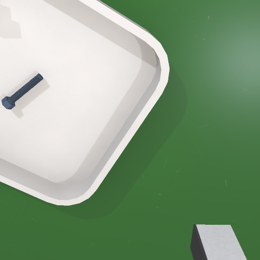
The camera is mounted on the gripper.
In terms of distance to the camera, between pixel (125, 248) and the tray at (60, 110) the larger belongs to pixel (125, 248).
Comparing how far pixel (91, 232) and pixel (184, 4) are from the camera, the farther is pixel (91, 232).
In this image, the depth of pixel (54, 164) is roughly 11.3 inches.
